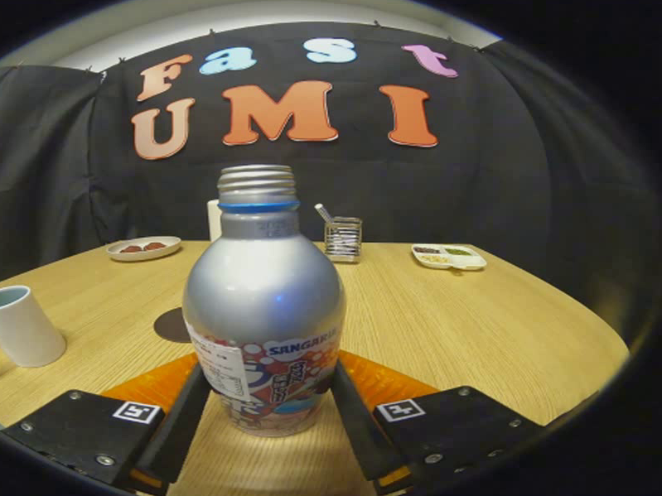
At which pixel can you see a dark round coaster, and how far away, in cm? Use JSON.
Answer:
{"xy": [170, 325], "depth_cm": 27.6}

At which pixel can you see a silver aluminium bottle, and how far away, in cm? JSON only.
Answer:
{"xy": [263, 291], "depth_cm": 8.7}

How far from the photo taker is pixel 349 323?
0.324 meters

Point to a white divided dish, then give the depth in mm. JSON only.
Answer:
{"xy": [449, 256], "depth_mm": 605}

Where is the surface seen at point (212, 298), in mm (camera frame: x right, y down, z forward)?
(-40, 20, 86)

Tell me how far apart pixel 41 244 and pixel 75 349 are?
0.870 m

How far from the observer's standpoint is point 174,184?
909 mm

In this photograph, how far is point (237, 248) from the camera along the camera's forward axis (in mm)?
93

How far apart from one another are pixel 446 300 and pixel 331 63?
95.0cm

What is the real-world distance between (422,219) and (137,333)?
919 millimetres

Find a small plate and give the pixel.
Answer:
(142,248)

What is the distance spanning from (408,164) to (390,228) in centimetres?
26.6

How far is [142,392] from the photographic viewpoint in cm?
7.6

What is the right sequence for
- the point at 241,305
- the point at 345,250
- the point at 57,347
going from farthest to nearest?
the point at 345,250, the point at 57,347, the point at 241,305

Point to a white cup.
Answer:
[21, 325]

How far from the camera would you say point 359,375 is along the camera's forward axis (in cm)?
11.6

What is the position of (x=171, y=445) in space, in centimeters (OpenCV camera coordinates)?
(-4.7, 7.7, 5.5)

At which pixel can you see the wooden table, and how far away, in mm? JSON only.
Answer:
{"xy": [453, 332], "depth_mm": 300}

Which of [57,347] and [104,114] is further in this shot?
[104,114]

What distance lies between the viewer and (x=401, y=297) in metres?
0.405

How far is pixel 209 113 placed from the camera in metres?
0.830

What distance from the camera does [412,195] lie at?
0.915 metres
